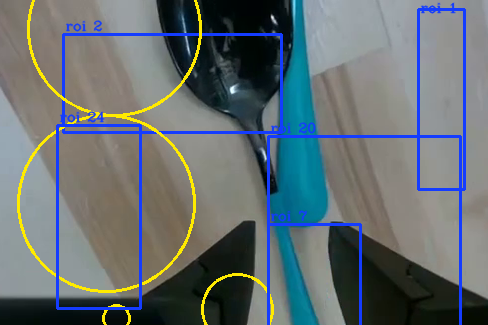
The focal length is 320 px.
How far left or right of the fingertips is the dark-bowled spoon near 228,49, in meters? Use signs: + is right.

-0.022

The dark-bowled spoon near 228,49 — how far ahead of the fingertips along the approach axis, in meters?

0.020

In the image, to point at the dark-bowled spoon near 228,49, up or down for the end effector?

up

